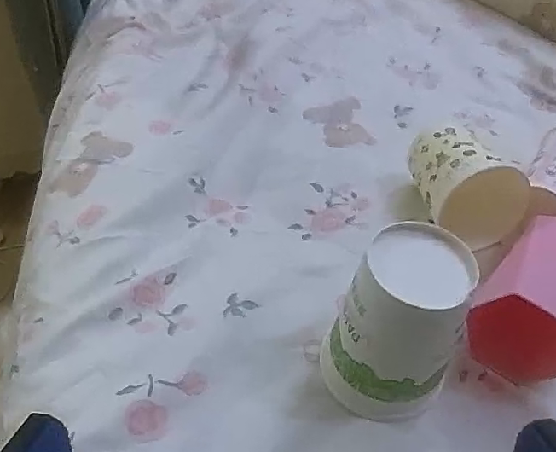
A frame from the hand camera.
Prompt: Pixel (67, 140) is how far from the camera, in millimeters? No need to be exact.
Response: Roughly 383 millimetres.

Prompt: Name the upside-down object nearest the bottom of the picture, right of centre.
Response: A paper cup

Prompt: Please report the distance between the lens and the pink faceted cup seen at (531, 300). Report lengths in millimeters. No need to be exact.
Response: Roughly 241 millimetres.

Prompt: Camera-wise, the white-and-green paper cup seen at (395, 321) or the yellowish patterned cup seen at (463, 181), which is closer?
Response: The white-and-green paper cup.

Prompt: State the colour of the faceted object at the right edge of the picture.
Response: Pink and red

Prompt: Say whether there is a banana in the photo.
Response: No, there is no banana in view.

